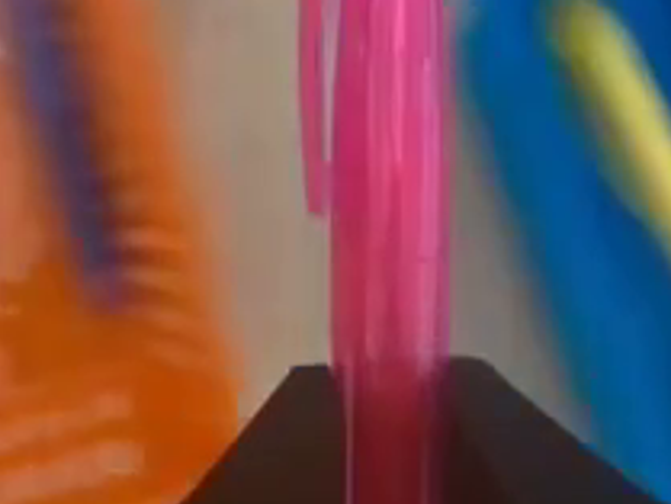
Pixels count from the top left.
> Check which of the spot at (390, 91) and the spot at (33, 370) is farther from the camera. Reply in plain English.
The spot at (33, 370) is further.
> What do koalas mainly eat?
Eucalyptus leaves
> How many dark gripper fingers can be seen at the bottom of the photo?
Two fingers
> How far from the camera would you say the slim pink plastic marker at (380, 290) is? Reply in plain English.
I'd estimate 10.3 cm.
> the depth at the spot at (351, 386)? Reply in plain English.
10.0 cm from the camera.
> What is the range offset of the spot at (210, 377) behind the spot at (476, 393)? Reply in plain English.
By about 7.0 cm.
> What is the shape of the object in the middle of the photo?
It is long, straight and narrow, with a thin strip along one side.
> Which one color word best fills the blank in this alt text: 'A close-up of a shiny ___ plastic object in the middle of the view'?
Pink
